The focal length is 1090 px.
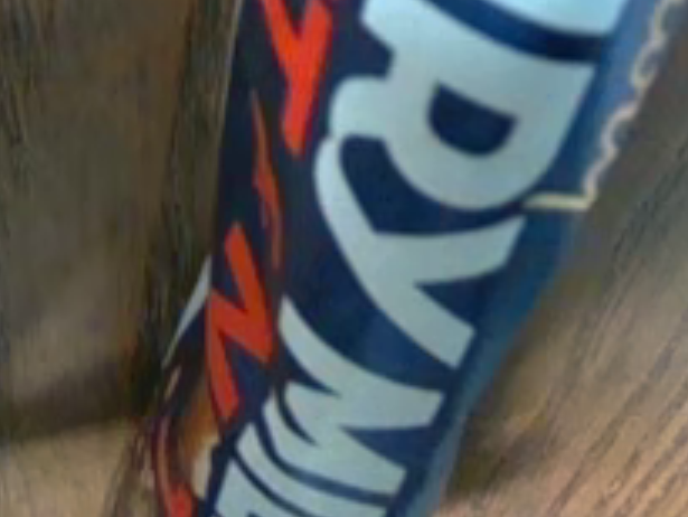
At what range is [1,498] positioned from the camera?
0.392 ft

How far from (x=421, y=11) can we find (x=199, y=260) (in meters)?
0.055

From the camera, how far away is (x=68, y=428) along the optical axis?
11.0cm

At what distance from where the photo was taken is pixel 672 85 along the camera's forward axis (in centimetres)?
8.4

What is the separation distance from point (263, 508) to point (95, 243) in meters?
0.032

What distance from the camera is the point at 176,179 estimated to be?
8.4cm

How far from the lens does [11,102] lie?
0.245ft

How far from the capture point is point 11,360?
10.0 centimetres

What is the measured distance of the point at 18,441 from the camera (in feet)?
0.363

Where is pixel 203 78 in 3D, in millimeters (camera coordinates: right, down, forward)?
(-10, -13, 76)

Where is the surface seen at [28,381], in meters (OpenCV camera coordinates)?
(-0.029, 0.011, 0.103)

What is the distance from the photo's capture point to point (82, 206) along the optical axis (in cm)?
8.4

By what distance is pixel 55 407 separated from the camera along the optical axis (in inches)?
4.21

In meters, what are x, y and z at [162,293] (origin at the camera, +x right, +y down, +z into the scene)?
(-0.016, 0.003, 0.095)
